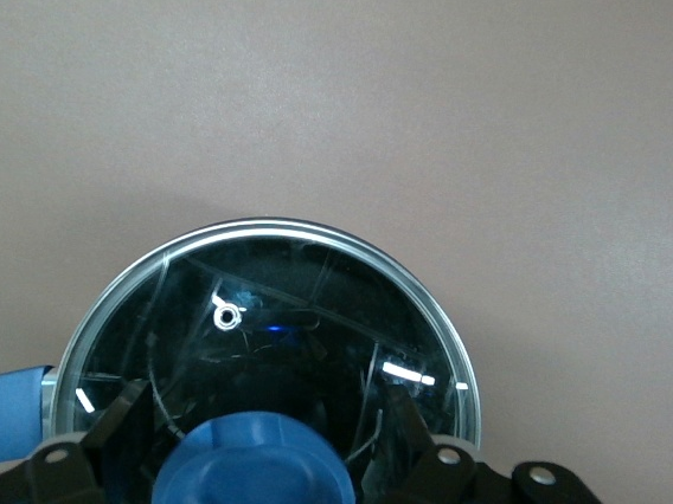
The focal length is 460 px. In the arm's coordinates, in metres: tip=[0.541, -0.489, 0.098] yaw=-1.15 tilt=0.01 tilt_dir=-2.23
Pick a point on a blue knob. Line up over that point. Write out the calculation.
Blue knob: pixel (257, 456)
Spot straight below the gripper: (268, 398)
Error right in the image ≈ -0.002 m
Error up in the image ≈ -0.002 m
Image right, in the arm's axes = (cos(yaw), sin(yaw)) = (cos(-1.15), sin(-1.15)) = (0.408, -0.913)
Image up, in the arm's axes = (-sin(yaw), cos(yaw)) = (0.913, 0.408)
Move = error right × image right + error up × image up = -0.002 × (0.408, -0.913) + (-0.002) × (0.913, 0.408) = (-0.003, 0.001) m
Target = tip + move = (0.541, -0.489) + (-0.003, 0.001) = (0.538, -0.488) m
Length of the move = √((-0.003)² + 0.001²) = 0.003 m
Lined up before the move (within 0.02 m)? 0.003 < 0.02, so yes
